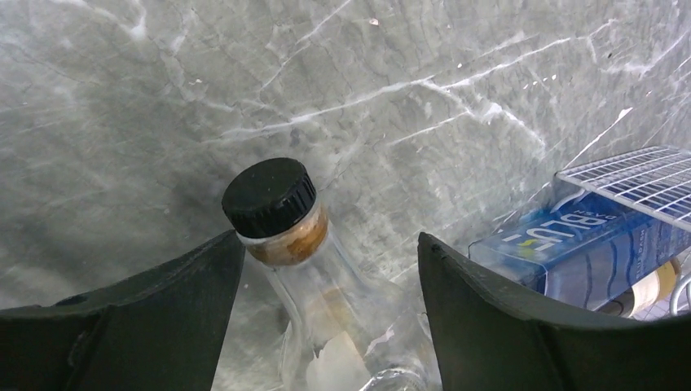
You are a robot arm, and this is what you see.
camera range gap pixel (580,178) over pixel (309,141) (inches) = 5.2
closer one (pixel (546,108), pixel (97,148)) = pixel (97,148)
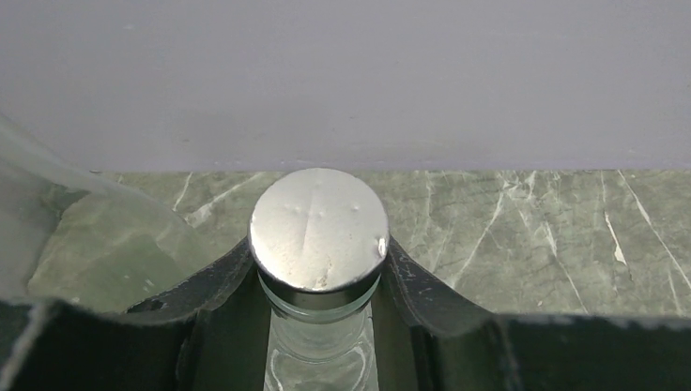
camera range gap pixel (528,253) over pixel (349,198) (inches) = 9.8
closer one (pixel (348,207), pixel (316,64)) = pixel (348,207)
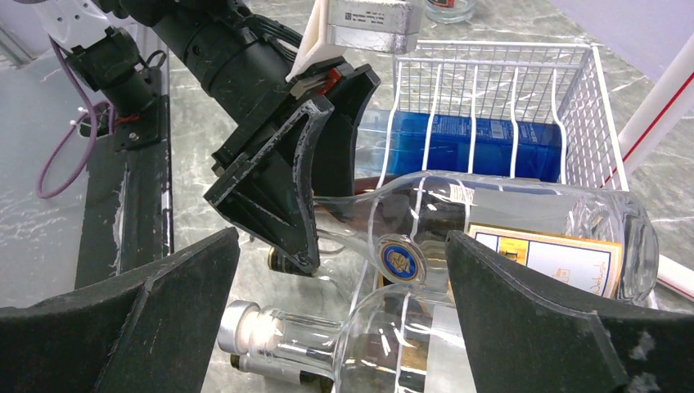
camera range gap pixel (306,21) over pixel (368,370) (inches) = 20.2
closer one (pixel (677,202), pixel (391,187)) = pixel (391,187)
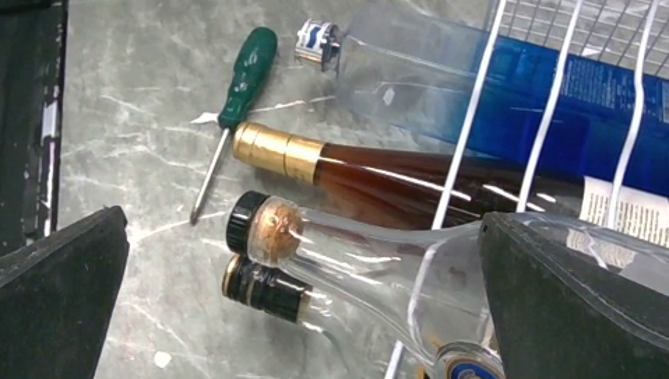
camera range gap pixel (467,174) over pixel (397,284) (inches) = 5.1
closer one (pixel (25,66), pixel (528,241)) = pixel (528,241)
